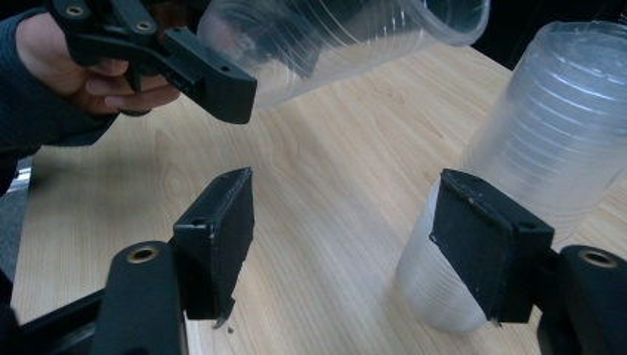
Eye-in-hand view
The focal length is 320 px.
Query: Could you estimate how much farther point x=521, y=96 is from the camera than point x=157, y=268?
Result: Roughly 2.2 in
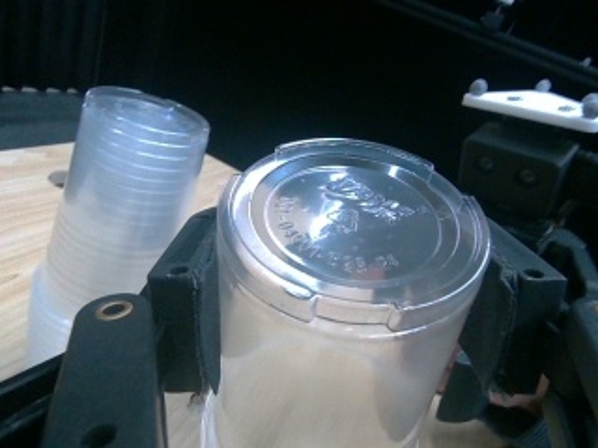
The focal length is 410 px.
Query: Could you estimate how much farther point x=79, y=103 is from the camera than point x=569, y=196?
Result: Roughly 85.1 in
